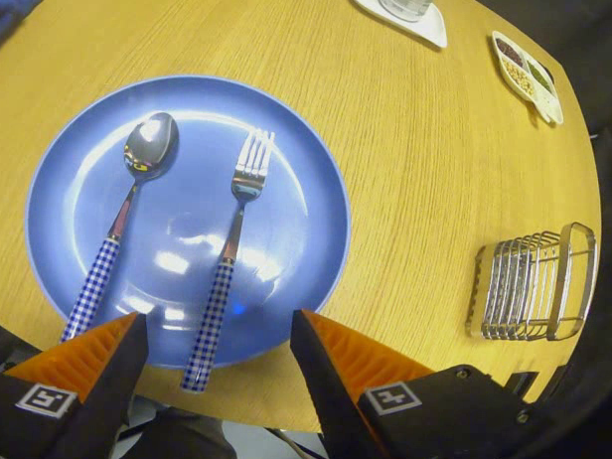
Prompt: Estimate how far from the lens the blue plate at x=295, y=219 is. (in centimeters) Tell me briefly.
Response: Depth: 21.6 centimeters.

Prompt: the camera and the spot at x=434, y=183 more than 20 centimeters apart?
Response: yes

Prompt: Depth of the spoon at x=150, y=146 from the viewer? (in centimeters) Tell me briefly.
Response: Its depth is about 18.3 centimeters.

